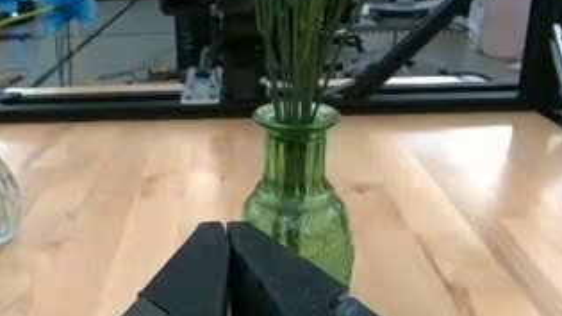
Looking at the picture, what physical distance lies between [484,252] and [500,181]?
0.14m

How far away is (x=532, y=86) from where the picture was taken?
79.1 centimetres

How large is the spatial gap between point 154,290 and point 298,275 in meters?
0.02

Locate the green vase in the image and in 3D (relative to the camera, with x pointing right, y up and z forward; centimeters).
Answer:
(300, 195), at (1.0, -2.2, 34.5)

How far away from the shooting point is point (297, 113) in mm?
326

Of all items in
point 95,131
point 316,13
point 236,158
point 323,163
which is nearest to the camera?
point 316,13

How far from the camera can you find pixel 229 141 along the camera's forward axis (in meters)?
0.69

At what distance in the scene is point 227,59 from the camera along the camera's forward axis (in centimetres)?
74.8

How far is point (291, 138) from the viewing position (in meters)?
0.33

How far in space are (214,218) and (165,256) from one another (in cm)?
7.2

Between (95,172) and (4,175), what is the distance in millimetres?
149

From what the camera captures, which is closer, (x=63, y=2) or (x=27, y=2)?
(x=63, y=2)

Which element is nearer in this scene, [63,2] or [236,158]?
[63,2]

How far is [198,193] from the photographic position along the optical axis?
55.3 cm

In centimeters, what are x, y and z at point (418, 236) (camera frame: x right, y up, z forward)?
(10.6, -6.3, 48.9)

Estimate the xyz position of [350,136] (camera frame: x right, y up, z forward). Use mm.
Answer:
(78, 25, 707)

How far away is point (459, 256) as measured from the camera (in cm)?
46.5

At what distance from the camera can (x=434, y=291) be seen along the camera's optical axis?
1.383 ft
